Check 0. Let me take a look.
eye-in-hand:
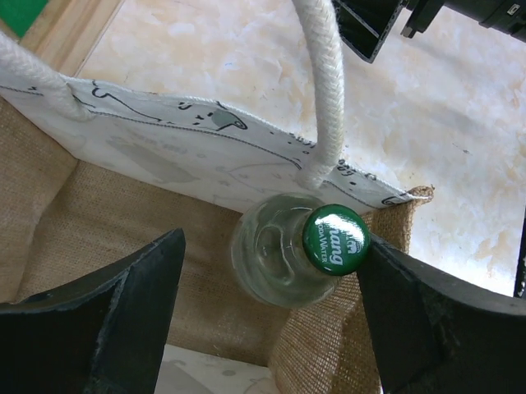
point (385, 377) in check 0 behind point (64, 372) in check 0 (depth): 0.041 m
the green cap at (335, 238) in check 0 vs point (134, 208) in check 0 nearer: the green cap at (335, 238) in check 0
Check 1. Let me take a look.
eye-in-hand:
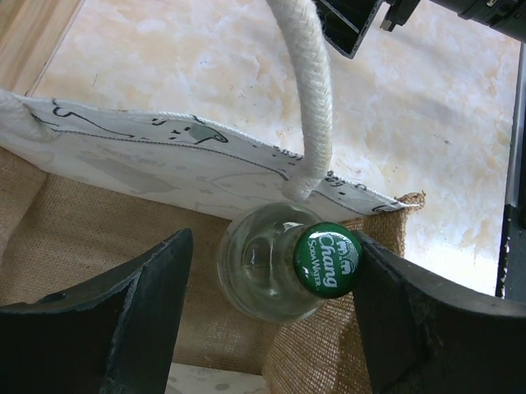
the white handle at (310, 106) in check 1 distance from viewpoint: 0.092 m
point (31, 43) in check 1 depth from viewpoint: 0.233 m
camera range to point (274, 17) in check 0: 0.333 m
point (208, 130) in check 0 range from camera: 0.154 m
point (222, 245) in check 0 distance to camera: 0.271 m
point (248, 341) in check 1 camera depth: 0.256 m
